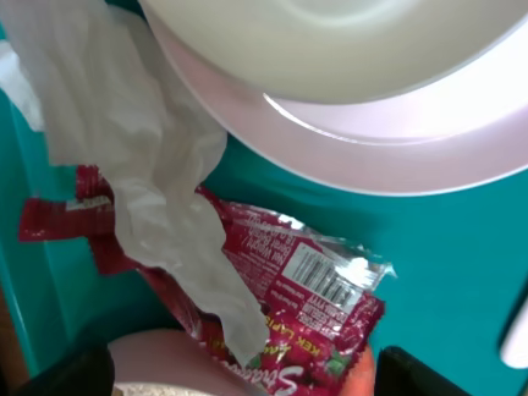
- remaining end effector advance to the red snack wrapper at (311, 279): 6.7cm
- the red snack wrapper at (311, 279) L/R of the jaws: right
